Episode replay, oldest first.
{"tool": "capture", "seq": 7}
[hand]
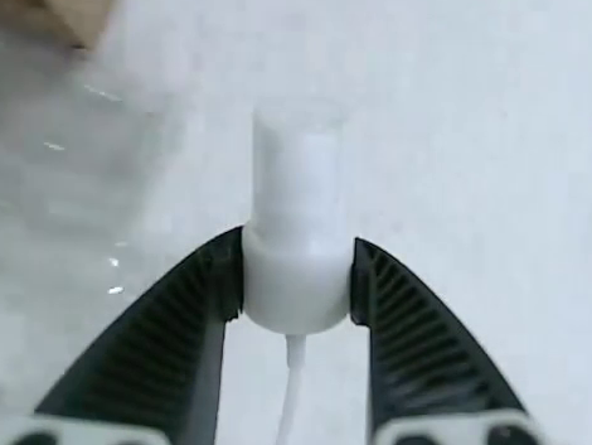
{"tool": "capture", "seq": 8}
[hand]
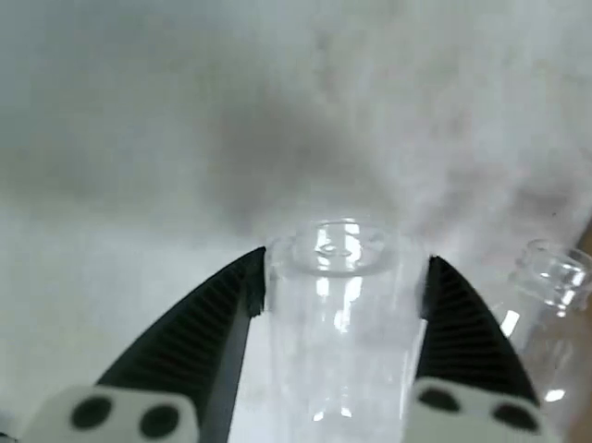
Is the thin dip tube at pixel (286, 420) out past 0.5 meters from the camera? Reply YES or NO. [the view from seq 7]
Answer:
NO.
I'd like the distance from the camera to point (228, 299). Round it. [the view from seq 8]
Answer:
0.11 meters.
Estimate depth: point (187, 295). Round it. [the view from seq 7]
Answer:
0.11 meters.
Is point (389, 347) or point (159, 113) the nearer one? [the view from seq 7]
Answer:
Point (389, 347).
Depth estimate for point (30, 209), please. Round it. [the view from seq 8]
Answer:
0.15 meters.
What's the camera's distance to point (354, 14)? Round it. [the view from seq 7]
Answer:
0.24 meters.
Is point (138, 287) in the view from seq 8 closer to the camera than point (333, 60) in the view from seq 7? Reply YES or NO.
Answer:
YES.
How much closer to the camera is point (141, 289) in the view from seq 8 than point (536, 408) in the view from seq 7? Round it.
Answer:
0.10 meters.
